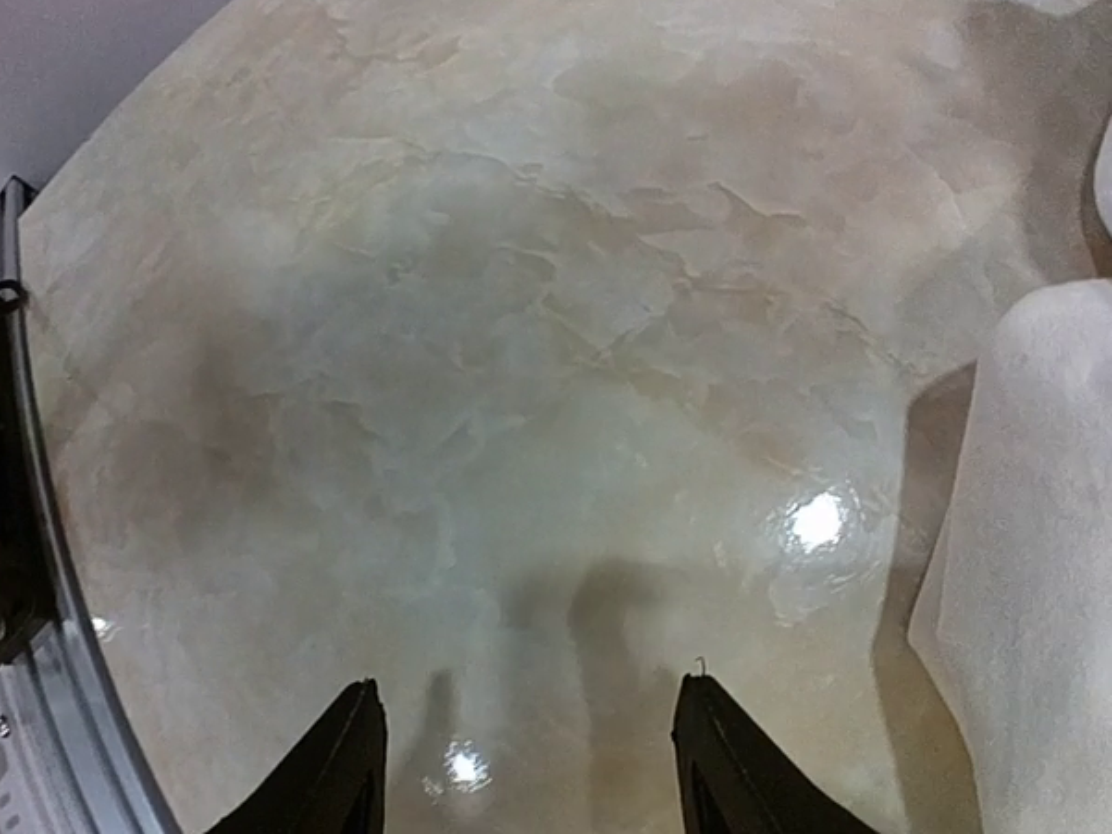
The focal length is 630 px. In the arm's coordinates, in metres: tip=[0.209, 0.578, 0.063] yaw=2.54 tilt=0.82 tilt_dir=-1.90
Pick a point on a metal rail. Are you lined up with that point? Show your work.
Metal rail: pixel (56, 529)
Where the gripper would land if lowered vertically: (590, 679)
Gap right in the picture ~ -0.214 m
Gap up in the picture ~ 0.038 m
Picture right, in the arm's axes = (cos(yaw), sin(yaw)) = (cos(2.54), sin(2.54)) = (-0.824, 0.566)
Picture up, in the arm's axes = (-sin(yaw), cos(yaw)) = (-0.566, -0.824)
Move = gap right * picture right + gap up * picture up = -0.214 * (-0.824, 0.566) + 0.038 * (-0.566, -0.824) = (0.155, -0.152) m
New position = tip + move = (0.209, 0.578) + (0.155, -0.152) = (0.364, 0.426) m
Distance to move = sqrt(0.155**2 + (-0.152)**2) = 0.217 m
Lined up (within 0.02 m)? 0.217 >= 0.02, so no
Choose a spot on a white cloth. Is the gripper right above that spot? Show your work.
White cloth: pixel (1038, 559)
Where the gripper would land if lowered vertically: (590, 679)
Gap right in the picture ~ 0.090 m
Gap up in the picture ~ 0.016 m
Picture right, in the arm's axes = (cos(yaw), sin(yaw)) = (cos(2.54), sin(2.54)) = (-0.824, 0.566)
Picture up, in the arm's axes = (-sin(yaw), cos(yaw)) = (-0.566, -0.824)
Move = gap right * picture right + gap up * picture up = 0.090 * (-0.824, 0.566) + 0.016 * (-0.566, -0.824) = (-0.083, 0.038) m
New position = tip + move = (0.209, 0.578) + (-0.083, 0.038) = (0.126, 0.616) m
Distance to move = sqrt((-0.083)**2 + 0.038**2) = 0.091 m
Lined up (within 0.02 m)? 0.091 >= 0.02, so no
